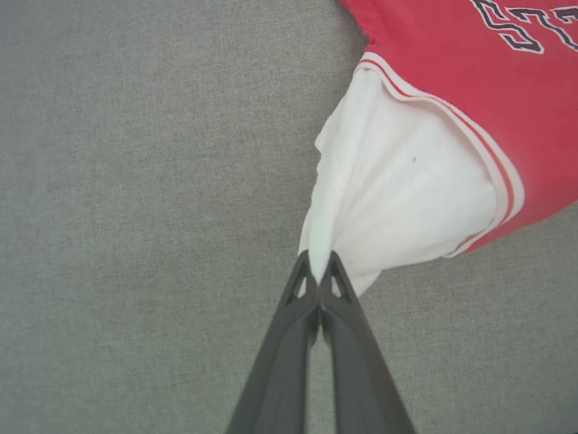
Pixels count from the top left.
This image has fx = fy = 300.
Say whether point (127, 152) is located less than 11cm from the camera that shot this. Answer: No.
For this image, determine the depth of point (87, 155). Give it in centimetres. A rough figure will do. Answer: That's 24cm.
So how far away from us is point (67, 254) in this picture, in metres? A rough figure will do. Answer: It's about 0.22m away.
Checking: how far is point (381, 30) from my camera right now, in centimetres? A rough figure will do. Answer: Looks like 20cm.
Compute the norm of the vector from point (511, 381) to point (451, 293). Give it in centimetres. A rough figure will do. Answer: About 7cm apart.
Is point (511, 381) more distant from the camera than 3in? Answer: Yes.
